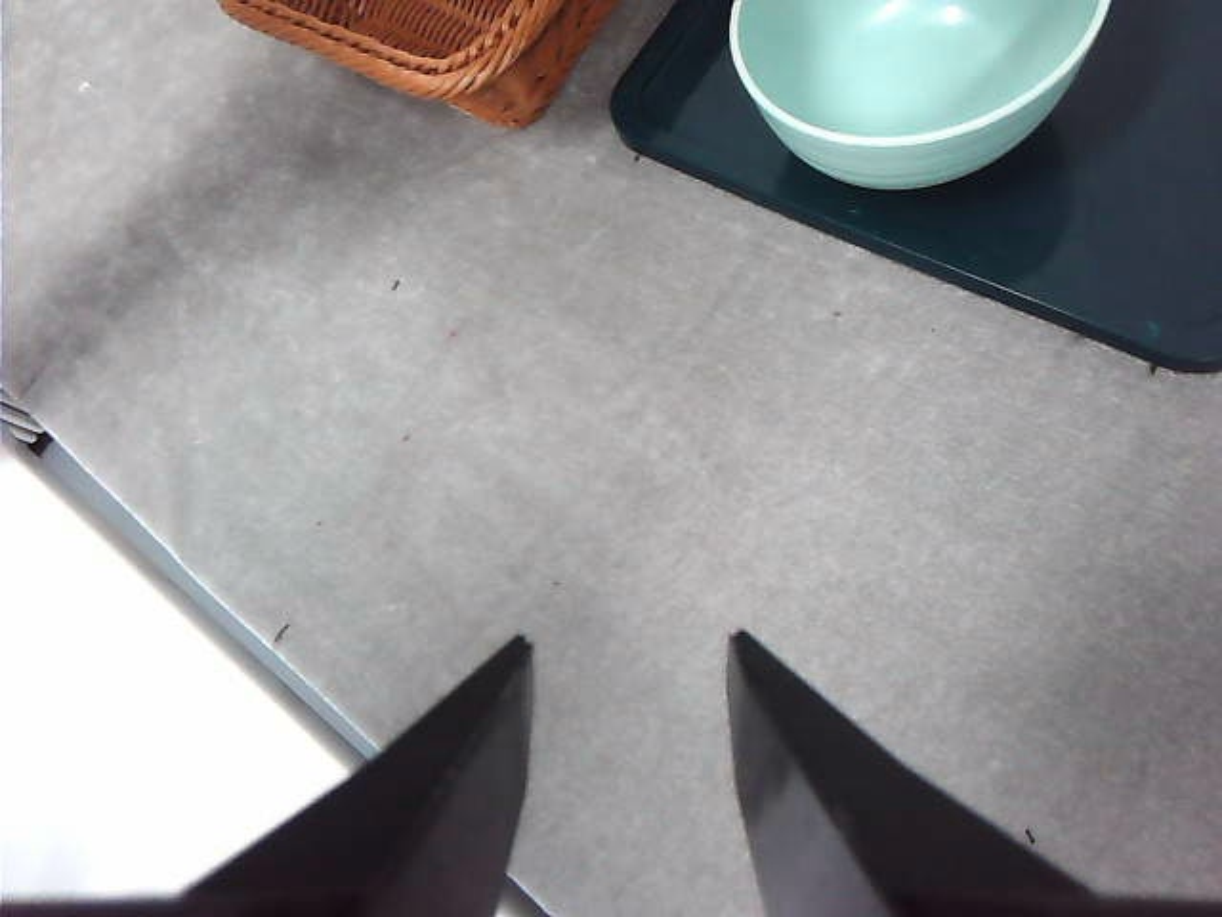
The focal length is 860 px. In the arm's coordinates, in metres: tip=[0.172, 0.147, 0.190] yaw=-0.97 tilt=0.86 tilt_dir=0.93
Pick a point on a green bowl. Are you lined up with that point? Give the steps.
Green bowl: pixel (907, 86)
Where the gripper would land if lowered vertically: (816, 768)
Error right in the image ≈ 0.058 m
Error up in the image ≈ 0.250 m
Image right, in the arm's axes = (cos(yaw), sin(yaw)) = (cos(-0.97), sin(-0.97)) = (0.565, -0.825)
Image up, in the arm's axes = (-sin(yaw), cos(yaw)) = (0.825, 0.565)
Move = error right × image right + error up × image up = 0.058 × (0.565, -0.825) + 0.250 × (0.825, 0.565) = (0.239, 0.093) m
Target = tip + move = (0.172, 0.147) + (0.239, 0.093) = (0.411, 0.240) m
Distance to move = √(0.239² + 0.093²) = 0.256 m
Lined up (within 0.02 m)? 0.256 ≥ 0.02, so no
